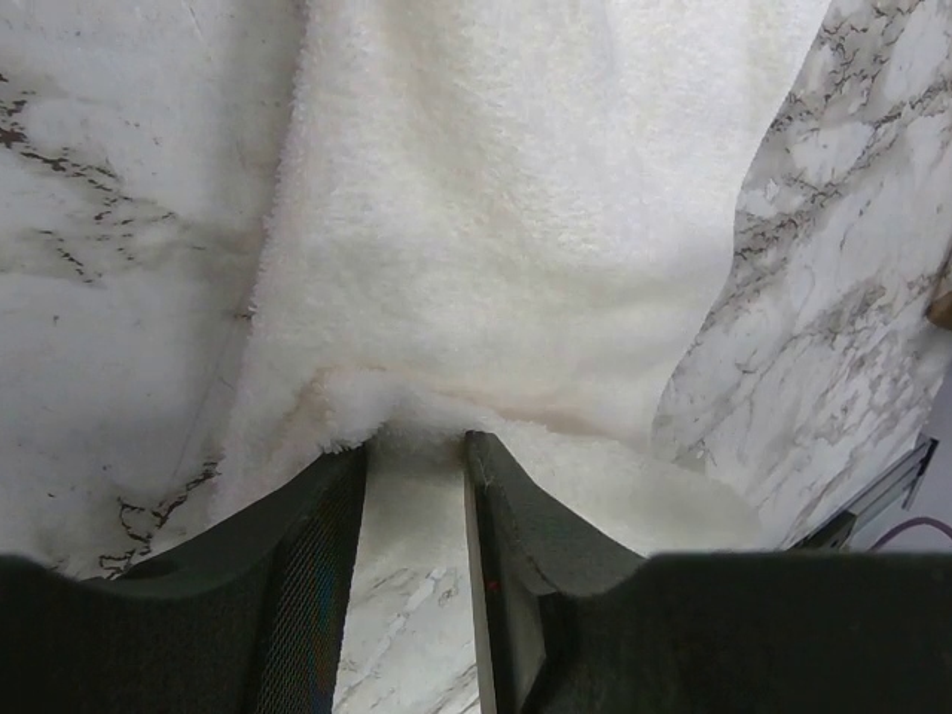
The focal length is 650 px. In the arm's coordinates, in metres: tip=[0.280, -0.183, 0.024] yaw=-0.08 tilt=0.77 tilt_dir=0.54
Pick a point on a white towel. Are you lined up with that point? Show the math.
White towel: at (527, 133)
Spot straight below the gripper: (402, 438)
Gap right in the picture ≈ 0.035 m
Gap up in the picture ≈ 0.065 m
Picture right, in the arm's axes = (cos(yaw), sin(yaw)) = (cos(-0.08), sin(-0.08)) = (0.997, -0.080)
Picture up, in the arm's axes = (-sin(yaw), cos(yaw)) = (0.080, 0.997)
Move = gap right * picture right + gap up * picture up = 0.035 * (0.997, -0.080) + 0.065 * (0.080, 0.997) = (0.040, 0.062) m
Target = tip + move = (0.280, -0.183) + (0.040, 0.062) = (0.320, -0.121) m
Length of the move = sqrt(0.040^2 + 0.062^2) = 0.074 m
Lined up (within 0.02 m)? 0.074 >= 0.02, so no
